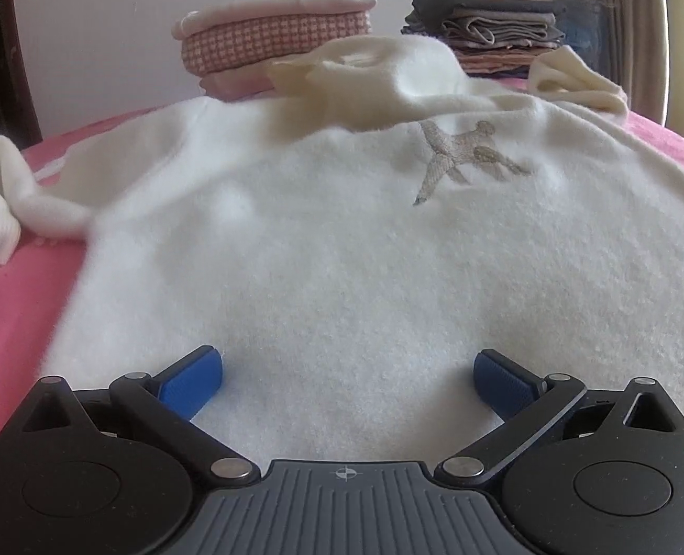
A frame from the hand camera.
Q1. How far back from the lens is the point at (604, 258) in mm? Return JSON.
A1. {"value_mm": 167}

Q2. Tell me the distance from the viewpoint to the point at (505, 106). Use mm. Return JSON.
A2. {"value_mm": 292}

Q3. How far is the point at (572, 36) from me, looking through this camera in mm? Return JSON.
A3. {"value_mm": 1115}

